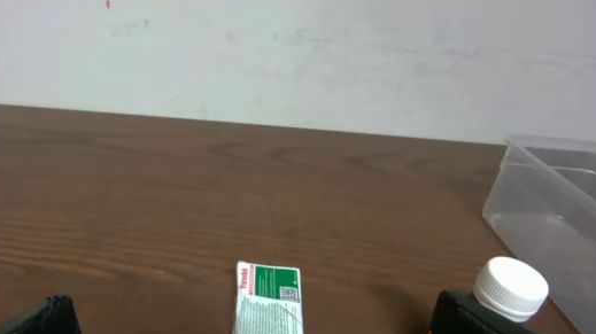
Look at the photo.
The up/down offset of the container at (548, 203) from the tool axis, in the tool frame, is 9.9cm down.
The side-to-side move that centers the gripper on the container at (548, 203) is 28.1cm right.
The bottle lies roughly 17.4cm from the fingertips.
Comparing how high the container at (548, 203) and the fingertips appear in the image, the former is higher.
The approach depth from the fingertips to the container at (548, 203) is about 23.0cm.
